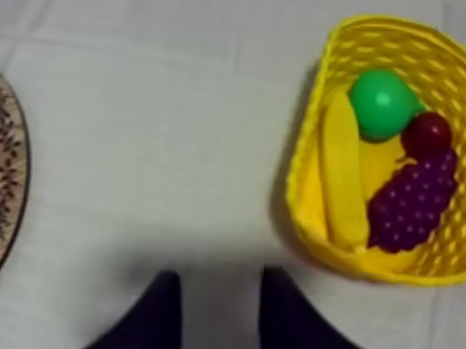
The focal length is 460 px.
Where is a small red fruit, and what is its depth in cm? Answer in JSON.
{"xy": [428, 132], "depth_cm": 39.4}
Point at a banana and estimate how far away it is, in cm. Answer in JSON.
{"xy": [342, 172], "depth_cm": 38.5}
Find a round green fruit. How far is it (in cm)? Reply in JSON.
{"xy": [384, 102], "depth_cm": 38.9}
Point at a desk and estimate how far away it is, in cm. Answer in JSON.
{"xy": [161, 109], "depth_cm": 41.9}
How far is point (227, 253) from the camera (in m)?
0.390
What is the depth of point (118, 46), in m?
0.432
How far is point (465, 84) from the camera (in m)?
0.384
